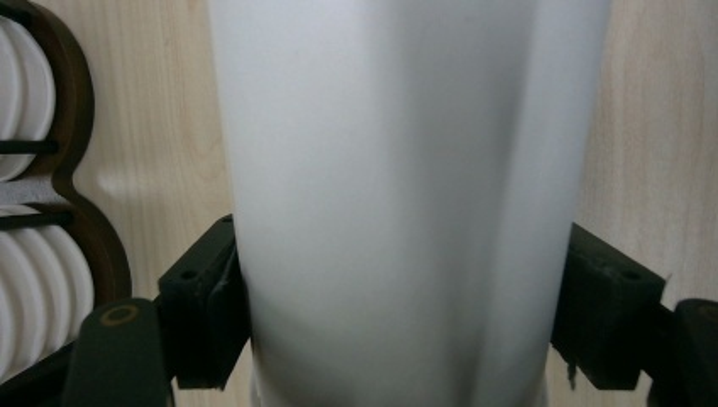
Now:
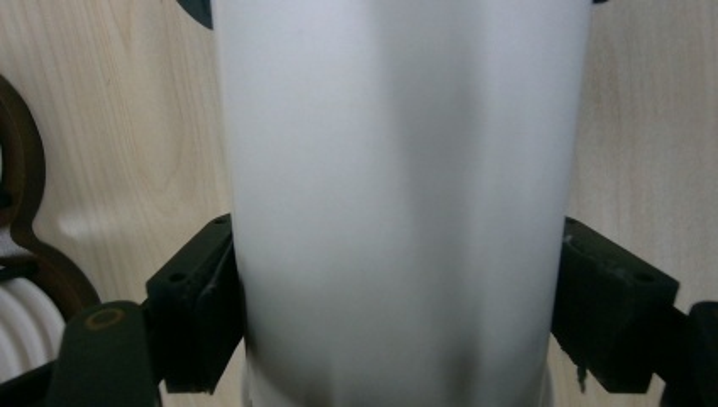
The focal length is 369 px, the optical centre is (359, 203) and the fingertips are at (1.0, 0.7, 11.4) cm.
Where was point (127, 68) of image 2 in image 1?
[188, 30]
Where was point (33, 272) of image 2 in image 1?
[67, 221]
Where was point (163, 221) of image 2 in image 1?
[201, 187]
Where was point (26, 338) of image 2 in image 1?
[54, 286]
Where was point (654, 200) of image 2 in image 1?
out of view
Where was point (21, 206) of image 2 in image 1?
[65, 155]
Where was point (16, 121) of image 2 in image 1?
[73, 69]
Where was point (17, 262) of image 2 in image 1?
[54, 209]
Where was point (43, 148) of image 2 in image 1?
[94, 100]
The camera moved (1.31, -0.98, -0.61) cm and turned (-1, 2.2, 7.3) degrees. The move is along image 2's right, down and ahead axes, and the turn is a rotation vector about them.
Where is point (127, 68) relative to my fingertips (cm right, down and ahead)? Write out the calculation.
Same point in image 1: (188, 30)
Lens distortion: small
With the camera's turn undone = (188, 30) rotated by (1, -2.2, -7.3) degrees = (147, 43)
Shift in y = 43 - 68 = -25 px
Pixels from centre = 43 - 203 = -160 px
Depth = (focal length * move down - pixels from centre * move ahead) / shift = (369 * (-0.98) - (-160) * (-0.61)) / (-25) = (-361.62 - 97.6) / (-25) = -459.22 / (-25) = 18.4 cm
Right of the camera = (x - centre x) * depth / focal length = (127 - 359) * 18.4 / 369 = -11.6 cm
Down from the camera = (y - centre y) * depth / focal length = (68 - 203) * 18.4 / 369 = -6.7 cm
From the fingertips = (right, down, depth) - fingertips = (-11.6, -6.7, 18.4) - (1.0, 0.7, 11.4) = (-12.6, -7.4, 7.0) cm
Would the fingertips close on that exact spot? no
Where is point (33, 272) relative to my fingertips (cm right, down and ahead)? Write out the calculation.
Same point in image 1: (67, 221)
Lens distortion: small
With the camera's turn undone = (67, 221) rotated by (1, -2.2, -7.3) degrees = (48, 254)
Shift in y = 254 - 272 = -18 px
Pixels from centre = 254 - 203 = 51 px
Depth = (focal length * move down - pixels from centre * move ahead) / shift = (369 * (-0.98) - 51 * (-0.61)) / (-18) = (-361.62 - (-31.11)) / (-18) = -330.51 / (-18) = 18.4 cm
Right of the camera: about -16.5 cm
Down from the camera: about 3.4 cm
From the fingertips = (right, down, depth) - fingertips = (-16.5, 3.4, 18.4) - (1.0, 0.7, 11.4) = (-17.5, 2.7, 7.0) cm
Would the fingertips close on that exact spot? no
